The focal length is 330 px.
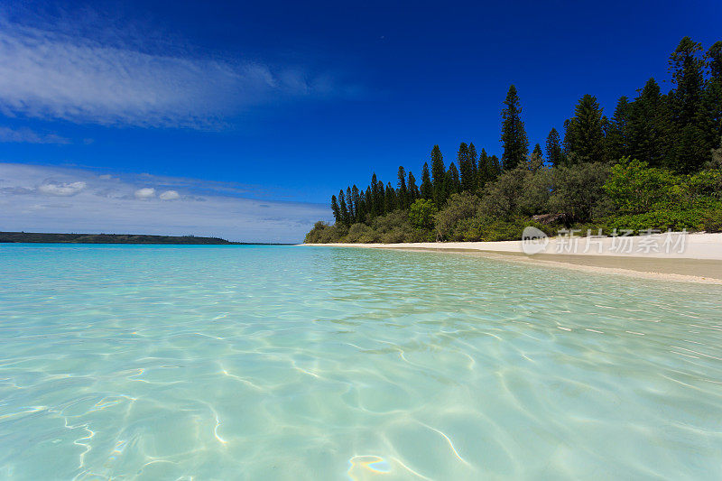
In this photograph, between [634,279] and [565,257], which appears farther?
[565,257]

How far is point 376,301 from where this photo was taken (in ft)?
21.1

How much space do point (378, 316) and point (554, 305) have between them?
3.23 meters

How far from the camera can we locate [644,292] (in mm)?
6988

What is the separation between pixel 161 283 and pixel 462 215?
129 ft

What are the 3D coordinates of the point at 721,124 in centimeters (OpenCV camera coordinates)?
(3021, -968, 2744)

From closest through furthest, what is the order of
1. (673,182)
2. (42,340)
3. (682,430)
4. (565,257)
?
(682,430), (42,340), (565,257), (673,182)

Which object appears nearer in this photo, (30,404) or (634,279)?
(30,404)

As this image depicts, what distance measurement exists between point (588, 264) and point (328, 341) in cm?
1369

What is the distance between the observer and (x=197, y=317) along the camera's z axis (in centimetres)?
524

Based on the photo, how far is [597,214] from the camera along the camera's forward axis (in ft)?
84.1

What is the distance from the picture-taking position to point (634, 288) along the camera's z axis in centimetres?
764

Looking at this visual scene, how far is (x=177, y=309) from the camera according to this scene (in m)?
5.77

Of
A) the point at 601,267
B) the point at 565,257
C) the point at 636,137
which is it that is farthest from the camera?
the point at 636,137

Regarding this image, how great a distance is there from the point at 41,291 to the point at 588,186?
112 ft

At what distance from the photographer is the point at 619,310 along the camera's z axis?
17.4 ft

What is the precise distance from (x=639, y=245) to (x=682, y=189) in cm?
671

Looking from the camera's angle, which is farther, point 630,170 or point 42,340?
point 630,170

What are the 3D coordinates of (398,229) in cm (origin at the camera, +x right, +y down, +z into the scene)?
(678, -196, 5931)

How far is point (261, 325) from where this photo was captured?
15.6 ft

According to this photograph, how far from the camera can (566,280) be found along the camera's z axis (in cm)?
925

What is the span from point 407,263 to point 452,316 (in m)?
11.9

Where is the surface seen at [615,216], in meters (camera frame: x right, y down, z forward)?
(17.09, -1.63, 21.95)
